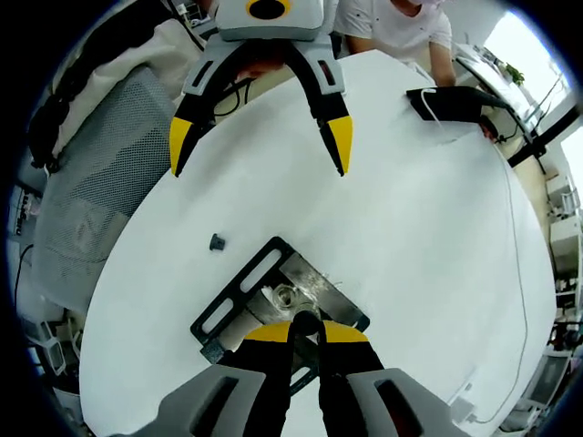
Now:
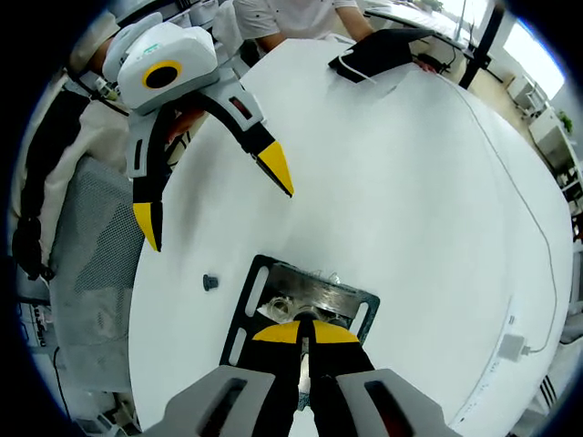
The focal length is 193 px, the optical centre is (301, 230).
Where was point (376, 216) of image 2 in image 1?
[396, 246]
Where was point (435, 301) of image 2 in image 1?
[412, 343]
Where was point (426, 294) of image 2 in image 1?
[408, 334]
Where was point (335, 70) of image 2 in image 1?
[410, 99]
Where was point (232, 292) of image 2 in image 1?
[234, 262]
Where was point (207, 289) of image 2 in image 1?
[211, 248]
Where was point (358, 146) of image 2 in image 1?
[405, 176]
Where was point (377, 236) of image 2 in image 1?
[390, 264]
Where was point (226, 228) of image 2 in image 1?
[254, 196]
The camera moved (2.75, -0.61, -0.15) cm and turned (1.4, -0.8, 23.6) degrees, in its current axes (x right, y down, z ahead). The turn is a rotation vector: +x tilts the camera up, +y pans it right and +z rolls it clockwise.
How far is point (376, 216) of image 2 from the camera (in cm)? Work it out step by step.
In image 1: (396, 246)
Lens distortion: too large to triangulate
Estimated depth: about 20.0 cm
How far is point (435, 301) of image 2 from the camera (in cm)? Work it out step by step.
In image 1: (412, 343)
Lens distortion: too large to triangulate
Estimated depth: about 17.3 cm
